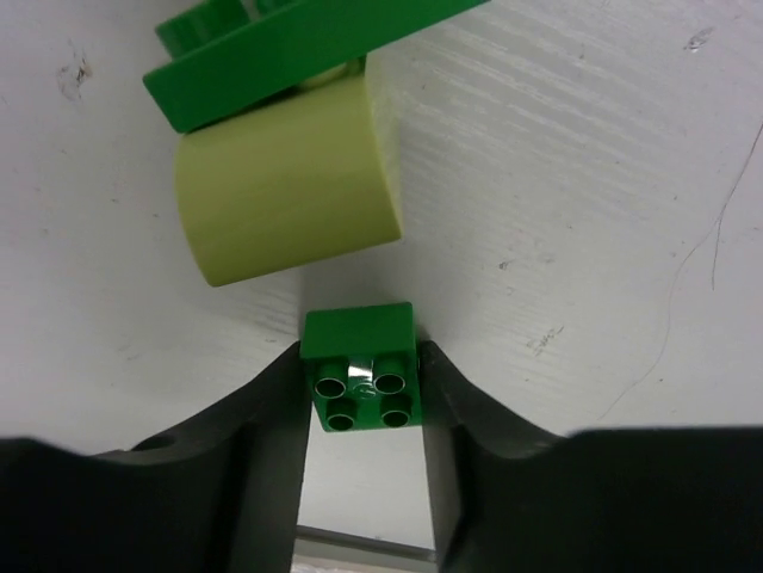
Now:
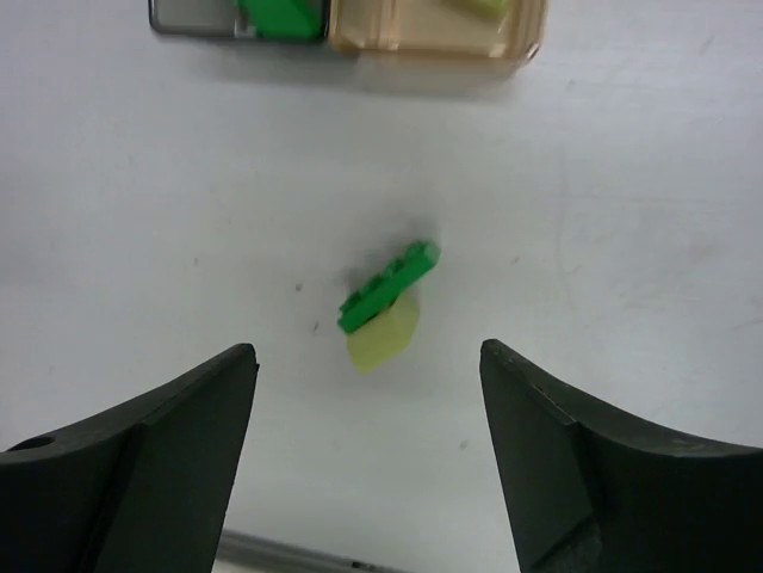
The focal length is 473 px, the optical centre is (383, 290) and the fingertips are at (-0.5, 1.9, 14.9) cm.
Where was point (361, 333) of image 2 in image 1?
[236, 141]
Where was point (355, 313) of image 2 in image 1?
[224, 65]
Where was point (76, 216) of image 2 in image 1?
out of view
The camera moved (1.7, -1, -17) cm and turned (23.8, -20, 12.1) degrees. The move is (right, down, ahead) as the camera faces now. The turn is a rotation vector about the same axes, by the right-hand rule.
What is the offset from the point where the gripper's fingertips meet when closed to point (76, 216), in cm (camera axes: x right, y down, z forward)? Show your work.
Match in image 1: out of view, so can't triangulate
Depth by eye ≈ 30.8 cm
Right of the camera ≈ -20.3 cm
Down from the camera ≈ -4.8 cm
From the fingertips = (right, down, depth) - fingertips = (-20.3, -4.8, 30.8) - (-0.5, 1.9, 14.9) = (-19.8, -6.7, 15.9) cm
Is that point where the fingertips would close? no
